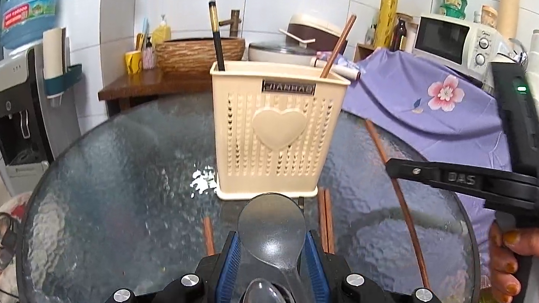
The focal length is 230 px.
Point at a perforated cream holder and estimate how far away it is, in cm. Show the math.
Position in the image: (279, 138)
Opposite edges: (215, 131), (335, 127)
Apparent size = √((335 - 215)² + (131 - 127)²) = 120 px
Real size ≈ 12.9 cm
Depth = focal length × real size / apparent size = 230 × 12.9 / 120 = 24.7 cm
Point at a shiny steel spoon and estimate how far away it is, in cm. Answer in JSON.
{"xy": [272, 235], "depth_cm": 11.5}
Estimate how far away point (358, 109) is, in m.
0.816
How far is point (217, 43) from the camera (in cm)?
23.1
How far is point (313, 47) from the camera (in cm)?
94.8
